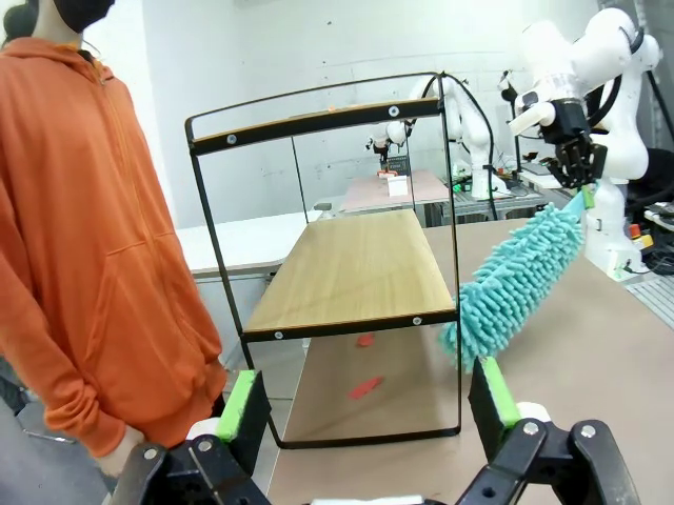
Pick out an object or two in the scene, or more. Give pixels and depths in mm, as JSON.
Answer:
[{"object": "shelf", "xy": [353, 268], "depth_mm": 452}]

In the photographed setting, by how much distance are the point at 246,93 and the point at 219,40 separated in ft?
2.262

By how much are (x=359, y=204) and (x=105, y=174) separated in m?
1.627

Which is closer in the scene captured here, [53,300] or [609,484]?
[609,484]

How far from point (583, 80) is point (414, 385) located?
0.588 meters

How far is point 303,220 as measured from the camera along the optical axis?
4.798 feet

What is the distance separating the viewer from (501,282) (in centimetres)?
43.5

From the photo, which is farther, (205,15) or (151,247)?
(205,15)

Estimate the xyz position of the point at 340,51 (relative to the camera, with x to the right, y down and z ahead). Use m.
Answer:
(0.029, -1.915, 3.171)

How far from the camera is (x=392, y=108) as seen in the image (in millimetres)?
268

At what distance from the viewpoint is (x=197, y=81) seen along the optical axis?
220.0 cm

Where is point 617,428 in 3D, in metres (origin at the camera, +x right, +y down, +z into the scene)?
(0.313, 0.190, 0.313)

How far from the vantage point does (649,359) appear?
0.394m

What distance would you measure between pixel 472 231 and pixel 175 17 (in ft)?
6.982

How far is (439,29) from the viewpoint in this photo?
301.0 centimetres

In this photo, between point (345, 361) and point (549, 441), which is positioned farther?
point (345, 361)

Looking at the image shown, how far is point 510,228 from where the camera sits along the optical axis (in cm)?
98.9

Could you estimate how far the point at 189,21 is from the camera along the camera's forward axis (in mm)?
2045
